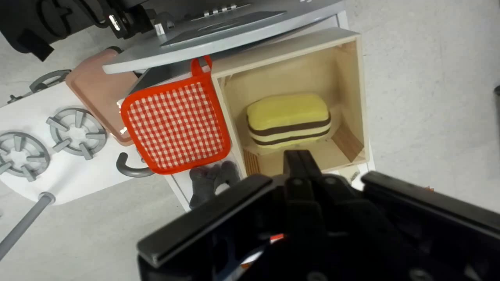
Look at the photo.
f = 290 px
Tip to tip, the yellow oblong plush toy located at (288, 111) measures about 84 mm.
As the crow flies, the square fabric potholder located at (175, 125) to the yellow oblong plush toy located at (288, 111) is 129 mm.
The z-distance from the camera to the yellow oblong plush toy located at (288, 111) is 294 mm.
